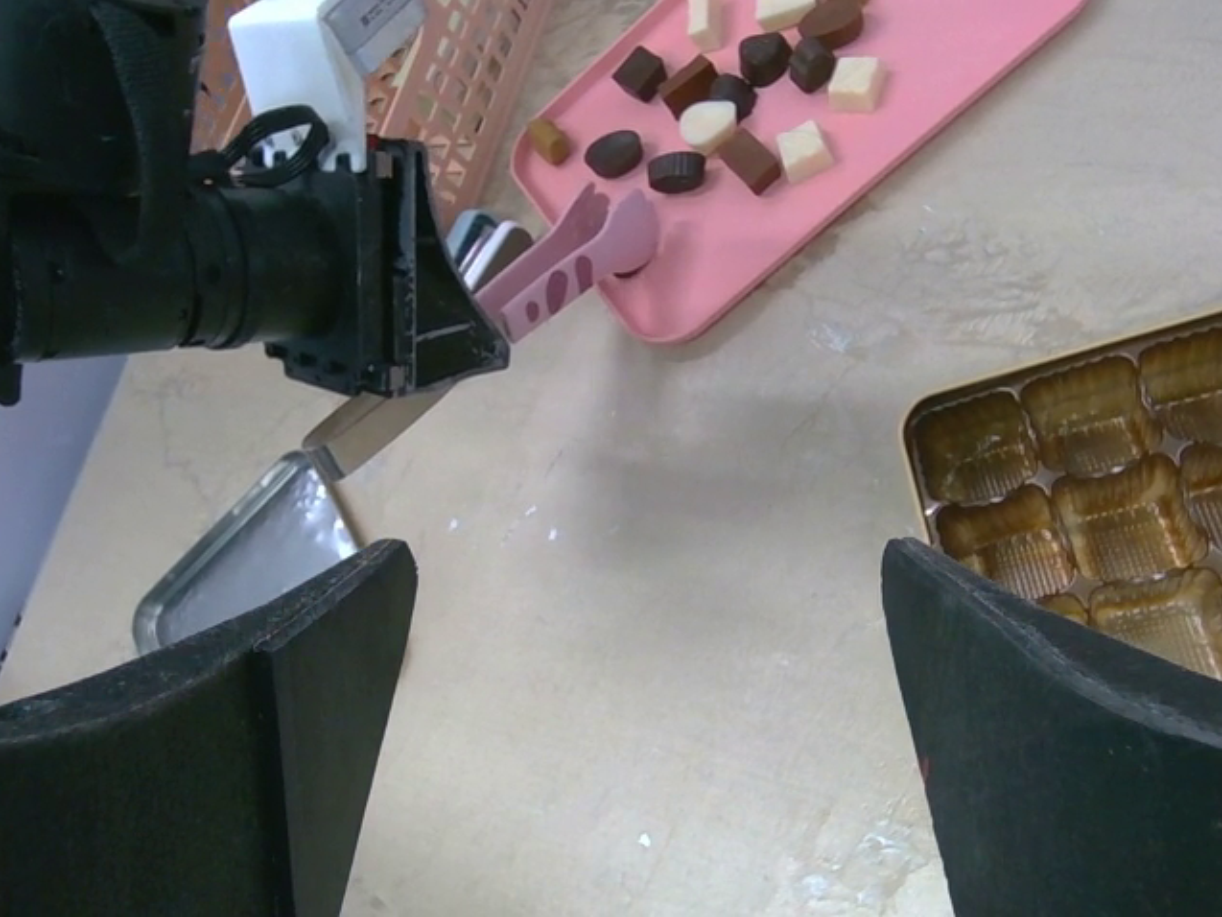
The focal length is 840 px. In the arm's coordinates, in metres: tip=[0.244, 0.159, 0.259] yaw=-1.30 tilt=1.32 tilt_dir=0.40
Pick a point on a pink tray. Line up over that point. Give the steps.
Pink tray: at (952, 43)
Spot straight below the gripper: (907, 706)
Offset right in the picture ≈ 0.066 m
Offset up in the picture ≈ 0.339 m
Picture right, in the arm's axes = (cos(yaw), sin(yaw)) = (cos(-1.30), sin(-1.30)) = (0.267, -0.964)
Picture up, in the arm's axes = (-sin(yaw), cos(yaw)) = (0.964, 0.267)
Move = offset right × picture right + offset up × picture up = 0.066 × (0.267, -0.964) + 0.339 × (0.964, 0.267) = (0.344, 0.027) m
Target = tip + move = (0.244, 0.159) + (0.344, 0.027) = (0.588, 0.186) m
Distance to move = √(0.344² + 0.027²) = 0.345 m
Lined up before moving (within 0.02 m)? 0.345 ≥ 0.02, so no
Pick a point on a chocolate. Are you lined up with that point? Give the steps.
Chocolate: at (766, 52)
Spot straight below the gripper: (907, 706)
Offset right in the picture ≈ -0.032 m
Offset up in the picture ≈ 0.364 m
Picture right, in the arm's axes = (cos(yaw), sin(yaw)) = (cos(-1.30), sin(-1.30)) = (0.267, -0.964)
Picture up, in the arm's axes = (-sin(yaw), cos(yaw)) = (0.964, 0.267)
Move = offset right × picture right + offset up × picture up = -0.032 × (0.267, -0.964) + 0.364 × (0.964, 0.267) = (0.342, 0.128) m
Target = tip + move = (0.244, 0.159) + (0.342, 0.128) = (0.586, 0.287) m
Distance to move = √(0.342² + 0.128²) = 0.365 m
Lined up (within 0.02 m)? 0.365 ≥ 0.02, so no
